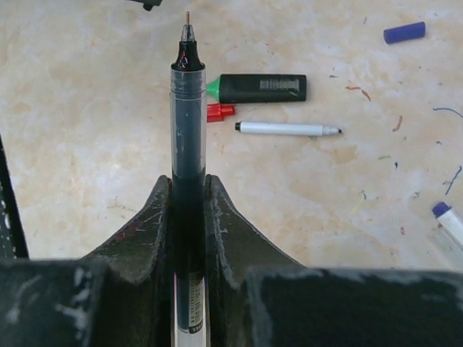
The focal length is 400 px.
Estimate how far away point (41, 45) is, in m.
0.438
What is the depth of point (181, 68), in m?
0.099
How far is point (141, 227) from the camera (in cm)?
9.4
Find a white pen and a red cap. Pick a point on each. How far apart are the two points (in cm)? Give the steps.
White pen: at (245, 126), depth ≈ 33.0 cm
Red cap: at (219, 111), depth ≈ 33.9 cm
Offset in the image plane ≈ 2.5 cm
Depth offset = 33.9 − 33.0 = 0.9 cm
Distance = √(offset in the image plane² + depth offset²) = √(2.5² + 0.9²) = 2.7 cm
